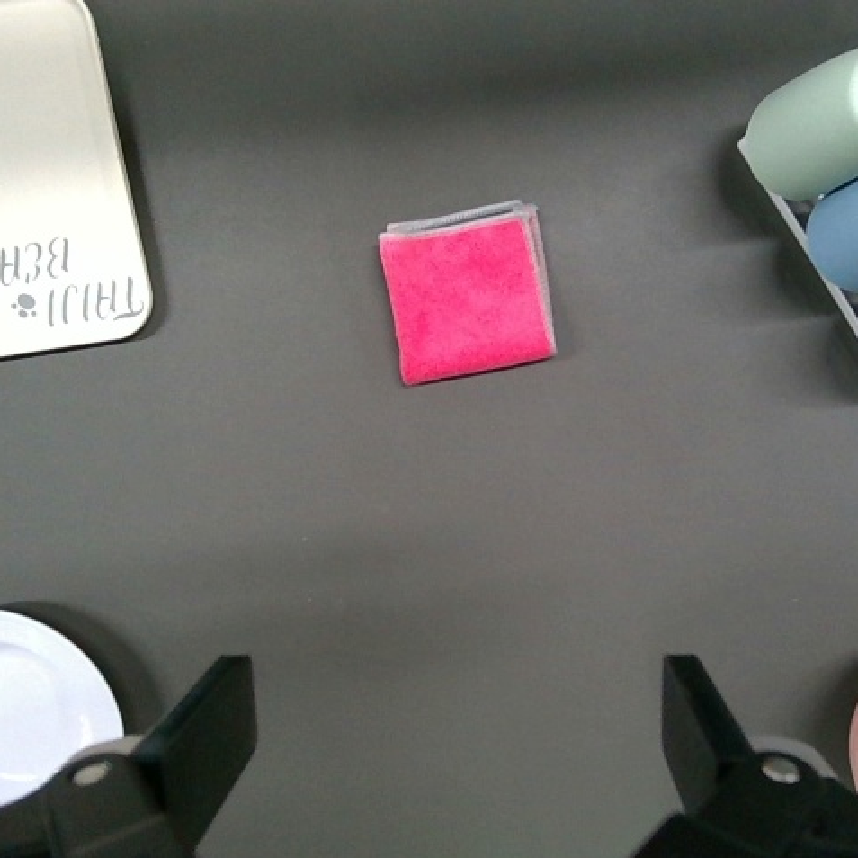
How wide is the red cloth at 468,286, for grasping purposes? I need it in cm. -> 12 cm
